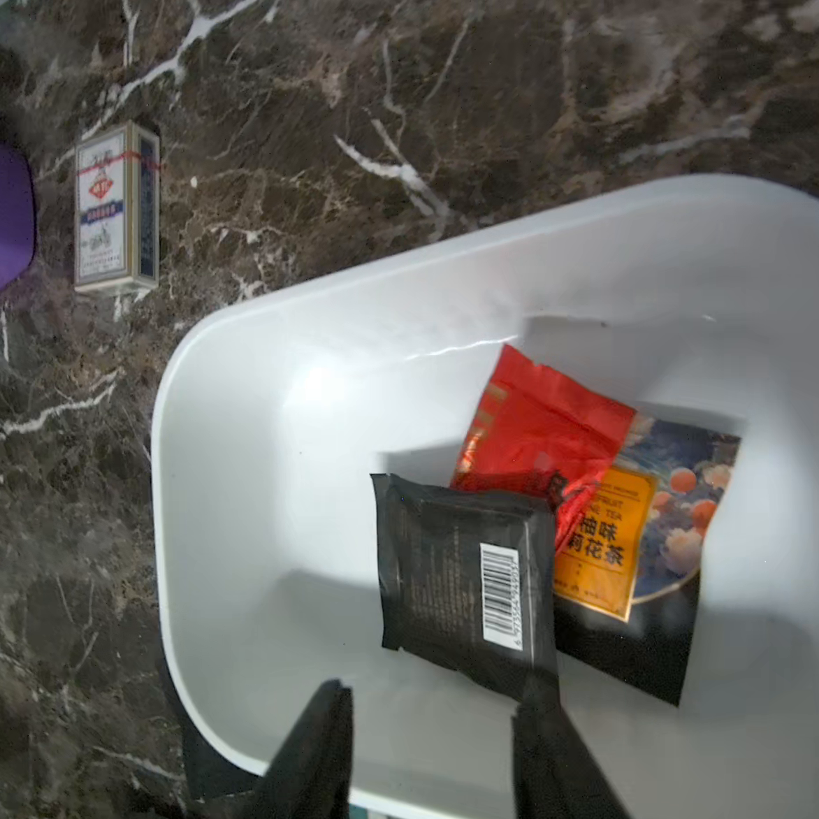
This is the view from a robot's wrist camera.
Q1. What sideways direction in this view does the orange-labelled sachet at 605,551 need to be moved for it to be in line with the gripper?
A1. left

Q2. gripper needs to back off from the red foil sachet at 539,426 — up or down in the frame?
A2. down

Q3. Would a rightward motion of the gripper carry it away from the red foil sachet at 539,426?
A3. nope

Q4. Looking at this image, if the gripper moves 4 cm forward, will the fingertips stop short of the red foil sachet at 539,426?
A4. yep

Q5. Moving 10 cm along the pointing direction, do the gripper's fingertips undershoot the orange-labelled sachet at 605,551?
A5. nope

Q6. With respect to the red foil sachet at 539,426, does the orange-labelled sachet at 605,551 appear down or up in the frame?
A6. down

